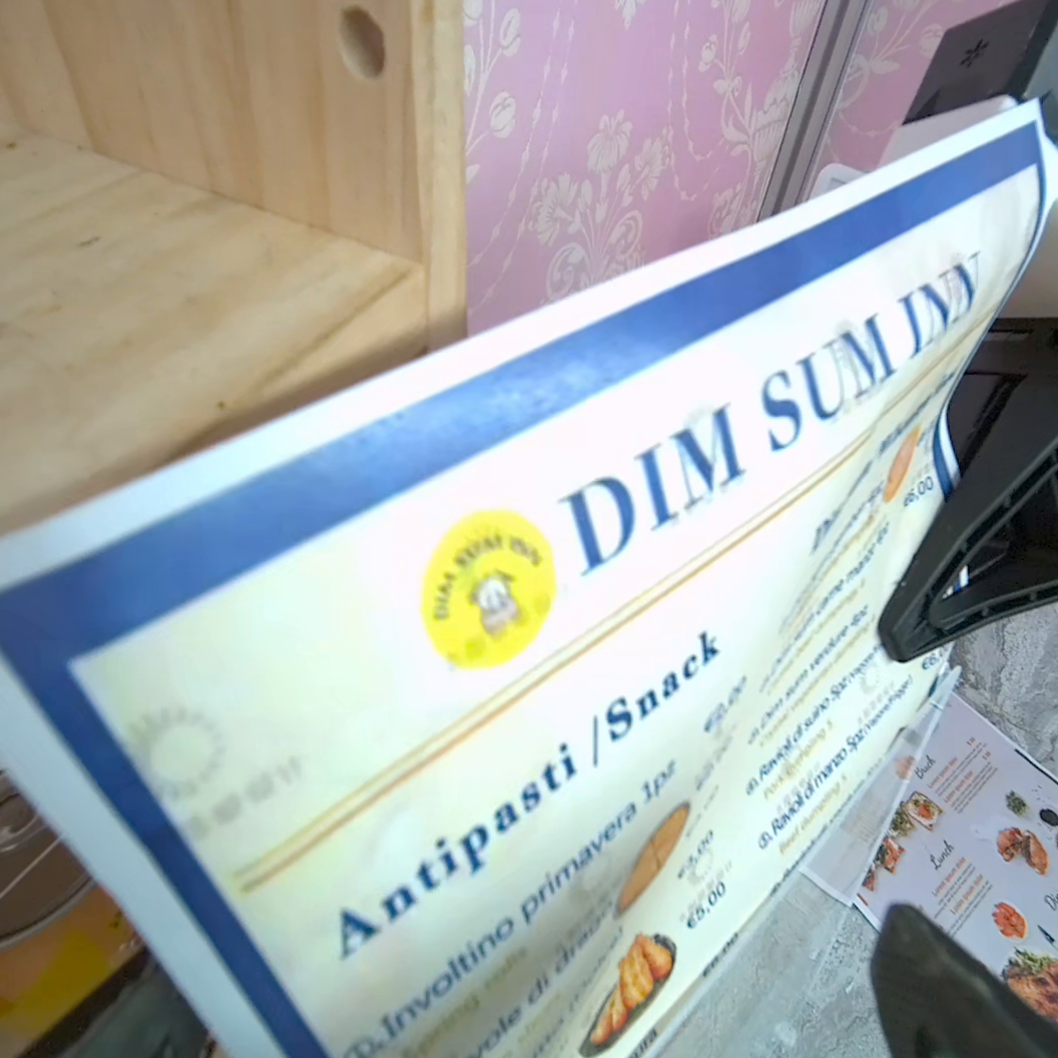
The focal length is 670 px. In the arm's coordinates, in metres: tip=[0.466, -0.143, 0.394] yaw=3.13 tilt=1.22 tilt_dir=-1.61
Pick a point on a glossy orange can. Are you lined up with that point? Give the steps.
Glossy orange can: pixel (3, 934)
Where the gripper would land if lowered straight down: (541, 968)
Gap right in the image: about -0.106 m
Gap up in the image: about 0.012 m
Image right, in the arm's axes = (cos(yaw), sin(yaw)) = (cos(3.13), sin(3.13)) = (-1.000, 0.012)
Image up, in the arm's axes = (-sin(yaw), cos(yaw)) = (-0.012, -1.000)
Move = gap right * image right + gap up * image up = -0.106 * (-1.000, 0.012) + 0.012 * (-0.012, -1.000) = (0.106, -0.013) m
Target = tip + move = (0.466, -0.143) + (0.106, -0.013) = (0.572, -0.156) m
Distance to move = sqrt(0.106^2 + (-0.013)^2) = 0.107 m
Lined up (within 0.02 m)? 0.107 >= 0.02, so no
